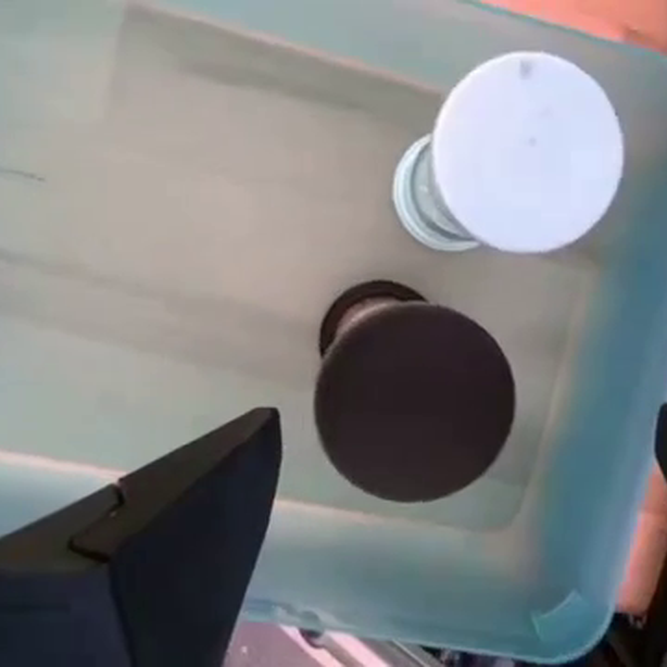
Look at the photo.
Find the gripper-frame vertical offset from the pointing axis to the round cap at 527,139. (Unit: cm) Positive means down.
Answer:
-4.8
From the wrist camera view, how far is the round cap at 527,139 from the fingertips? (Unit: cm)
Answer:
6.7
